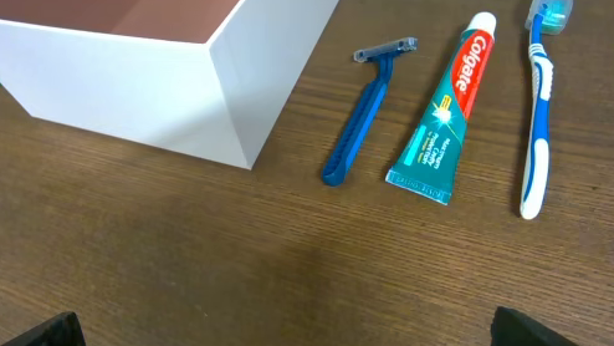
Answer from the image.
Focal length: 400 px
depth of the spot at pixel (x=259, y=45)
0.228m from the camera.
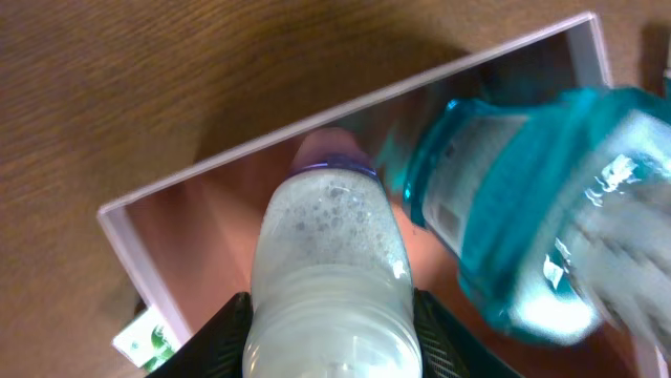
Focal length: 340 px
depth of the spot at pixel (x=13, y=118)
0.209m from the camera.
